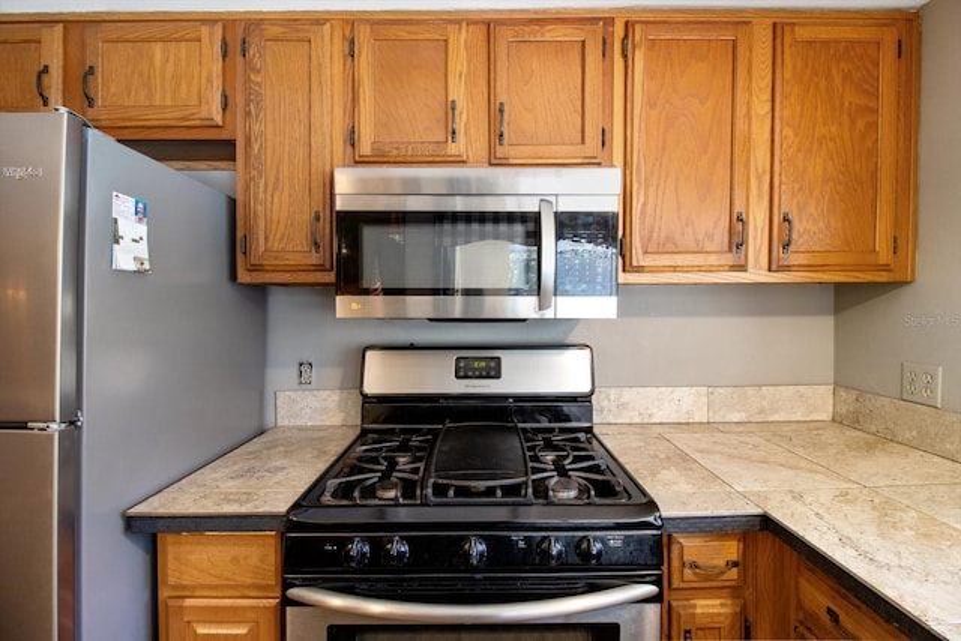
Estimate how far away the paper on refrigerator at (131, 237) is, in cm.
103.3
